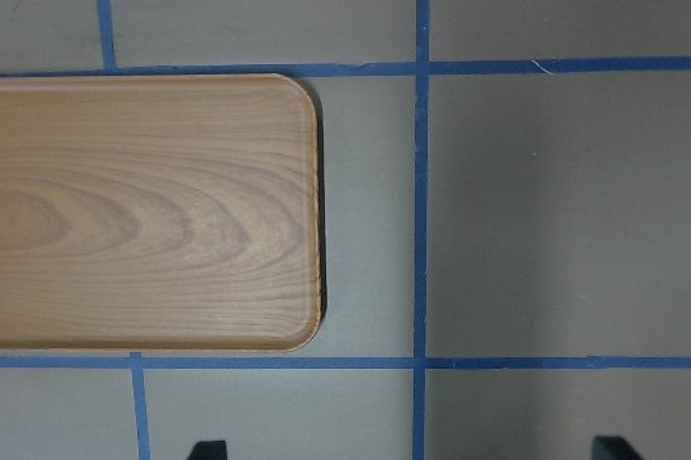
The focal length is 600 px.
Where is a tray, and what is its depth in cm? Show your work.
Location: (134, 212)
Endpoints: (132, 77), (132, 347)
Size in the image = 347 − 77 = 270 px
True size ≈ 22.1 cm
Distance from the camera = focal length × true size / size in the image = 600 × 22.1 / 270 = 49.1 cm
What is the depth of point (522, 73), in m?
0.45
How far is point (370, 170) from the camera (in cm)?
47.3
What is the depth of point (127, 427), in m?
0.52
